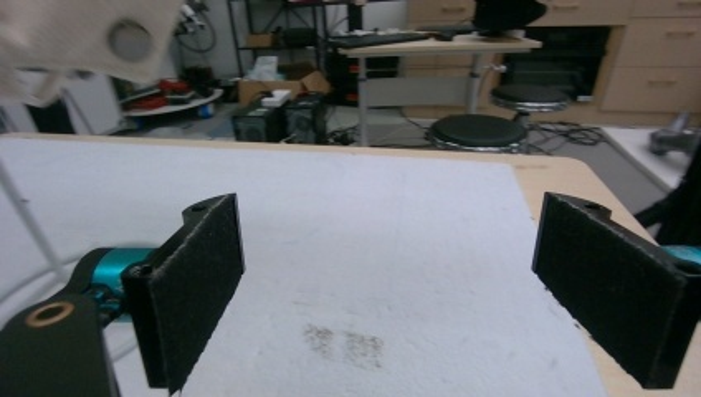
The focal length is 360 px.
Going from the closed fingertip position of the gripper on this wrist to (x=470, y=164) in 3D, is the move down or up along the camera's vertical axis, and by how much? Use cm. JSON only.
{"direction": "up", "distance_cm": 4.8}

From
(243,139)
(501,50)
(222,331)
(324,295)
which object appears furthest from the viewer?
(243,139)

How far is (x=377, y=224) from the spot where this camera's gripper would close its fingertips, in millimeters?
229

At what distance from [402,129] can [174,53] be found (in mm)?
2199

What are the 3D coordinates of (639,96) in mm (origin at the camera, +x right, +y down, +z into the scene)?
(1889, -662, 2332)

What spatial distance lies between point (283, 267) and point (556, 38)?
8.883 feet

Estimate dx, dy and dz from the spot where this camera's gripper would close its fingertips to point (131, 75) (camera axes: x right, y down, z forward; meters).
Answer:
(-0.084, -0.048, 0.010)

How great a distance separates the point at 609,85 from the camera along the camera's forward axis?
2365mm

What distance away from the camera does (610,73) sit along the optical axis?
2.33 m

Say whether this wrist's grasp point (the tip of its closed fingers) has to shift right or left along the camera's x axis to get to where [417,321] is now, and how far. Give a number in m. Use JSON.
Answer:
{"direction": "right", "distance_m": 0.036}

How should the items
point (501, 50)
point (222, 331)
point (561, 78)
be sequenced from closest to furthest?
point (222, 331), point (501, 50), point (561, 78)

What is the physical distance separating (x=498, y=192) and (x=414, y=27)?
2.36 meters

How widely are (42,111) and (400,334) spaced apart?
1535 millimetres

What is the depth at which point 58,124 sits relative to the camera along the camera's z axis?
50.03 inches

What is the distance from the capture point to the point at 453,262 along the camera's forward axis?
0.29m

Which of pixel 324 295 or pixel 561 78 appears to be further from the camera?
pixel 561 78

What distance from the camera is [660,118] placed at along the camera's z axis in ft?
7.69

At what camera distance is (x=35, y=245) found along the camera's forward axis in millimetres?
322

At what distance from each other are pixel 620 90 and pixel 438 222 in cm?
274.0

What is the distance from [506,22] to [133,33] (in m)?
1.58

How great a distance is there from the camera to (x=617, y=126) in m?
2.43

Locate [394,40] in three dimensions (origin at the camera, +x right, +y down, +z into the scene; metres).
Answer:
(0.187, -0.668, 1.520)

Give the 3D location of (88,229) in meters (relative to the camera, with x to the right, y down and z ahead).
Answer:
(-0.253, 0.030, 0.345)

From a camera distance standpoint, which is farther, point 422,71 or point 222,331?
point 422,71

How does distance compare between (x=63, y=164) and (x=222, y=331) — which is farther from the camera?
(x=63, y=164)

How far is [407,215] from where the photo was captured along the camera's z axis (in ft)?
1.15

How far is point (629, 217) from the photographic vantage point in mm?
372
